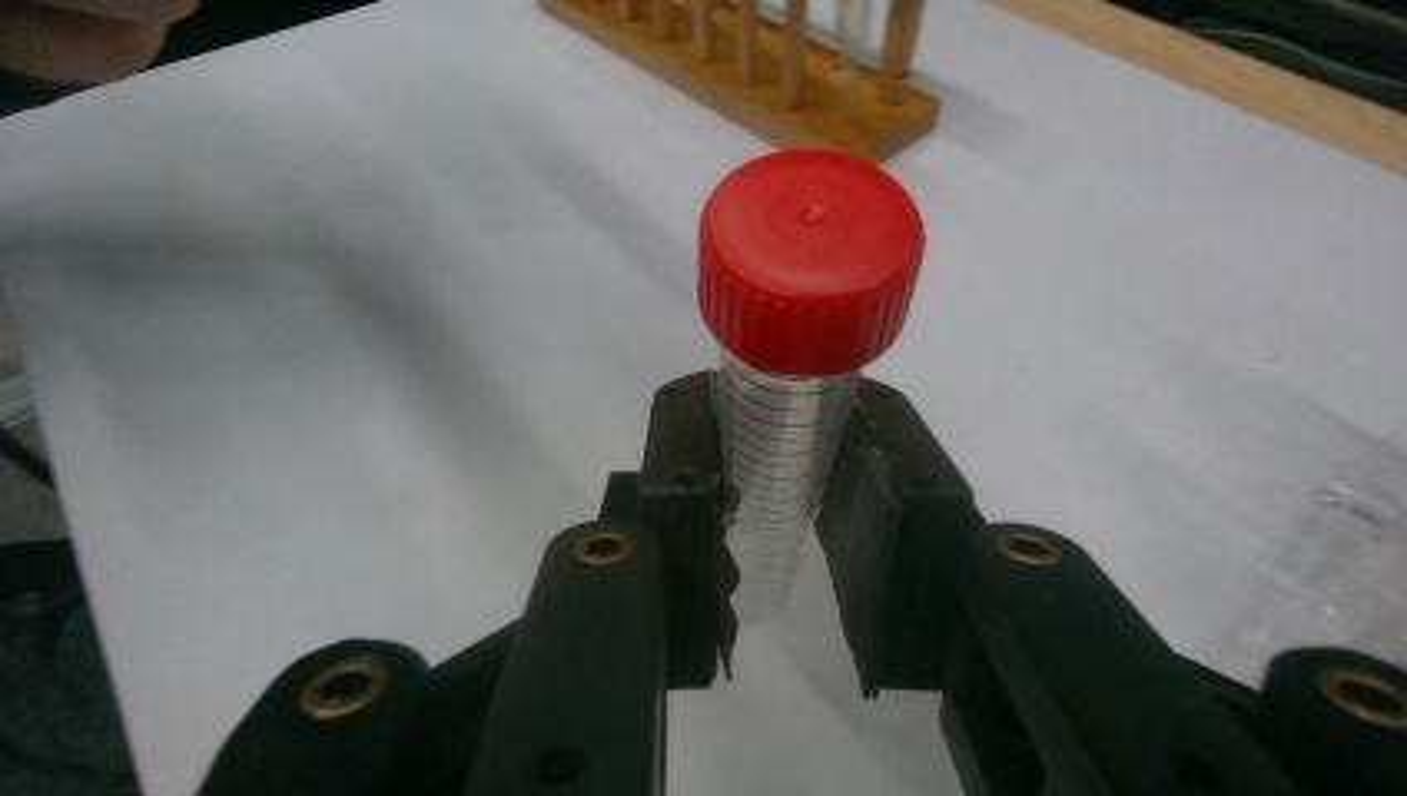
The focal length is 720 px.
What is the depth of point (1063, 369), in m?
0.256
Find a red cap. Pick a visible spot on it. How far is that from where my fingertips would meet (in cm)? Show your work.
Where the fingertips would meet: pixel (759, 439), depth ≈ 11.2 cm
Red cap: pixel (814, 223), depth ≈ 5.7 cm
Ahead = object depth − fingertip depth = 5.7 − 11.2 = -5.5 cm
Right of the fingertips ≈ 0.0 cm
Down from the fingertips ≈ -2.0 cm
Distance = √(ahead² + right² + down²) = √((-5.5)² + 0.0² + (-2.0)²) = 5.9 cm
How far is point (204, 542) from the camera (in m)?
0.220
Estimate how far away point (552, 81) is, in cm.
38.0
